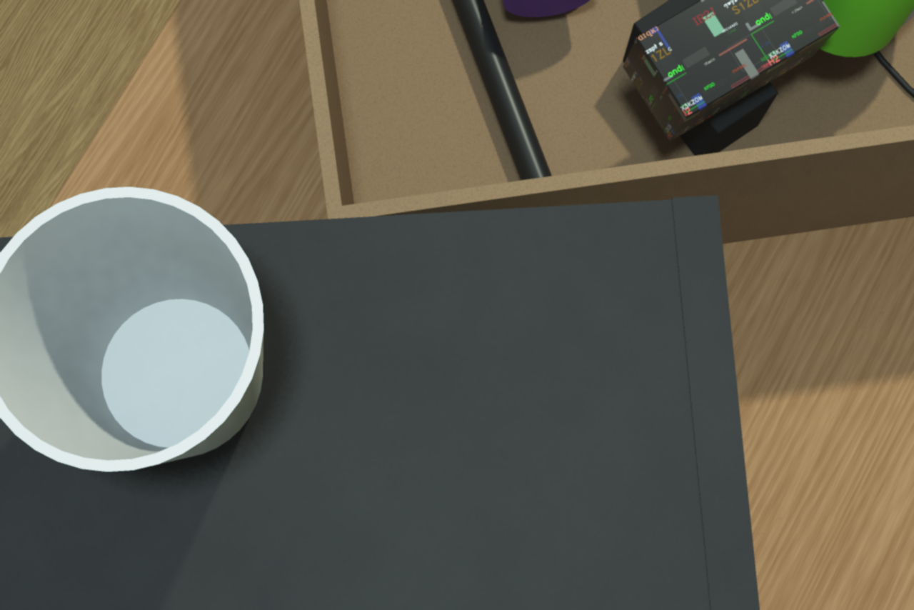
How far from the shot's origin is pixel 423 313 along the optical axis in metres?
0.471

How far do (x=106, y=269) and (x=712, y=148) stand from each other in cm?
73.0

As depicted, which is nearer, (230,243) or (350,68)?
(230,243)

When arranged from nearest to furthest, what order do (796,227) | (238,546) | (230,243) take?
(230,243), (238,546), (796,227)

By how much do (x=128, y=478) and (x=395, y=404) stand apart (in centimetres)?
9.3

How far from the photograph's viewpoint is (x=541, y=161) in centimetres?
109.2

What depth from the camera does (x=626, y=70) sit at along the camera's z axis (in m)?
1.007

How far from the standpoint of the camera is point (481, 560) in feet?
1.488

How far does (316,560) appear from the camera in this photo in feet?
1.489

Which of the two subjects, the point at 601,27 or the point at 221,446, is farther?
the point at 601,27

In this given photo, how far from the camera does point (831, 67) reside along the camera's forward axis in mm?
1133

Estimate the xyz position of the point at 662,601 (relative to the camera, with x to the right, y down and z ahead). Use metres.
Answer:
(0.067, 0.097, 0.451)

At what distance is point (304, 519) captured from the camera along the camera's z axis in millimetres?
457

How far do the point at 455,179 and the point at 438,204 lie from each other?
23.3 cm

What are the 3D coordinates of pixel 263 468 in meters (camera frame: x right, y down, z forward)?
(-0.065, 0.055, 0.460)

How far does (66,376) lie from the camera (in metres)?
0.434

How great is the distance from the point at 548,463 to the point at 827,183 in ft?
1.882

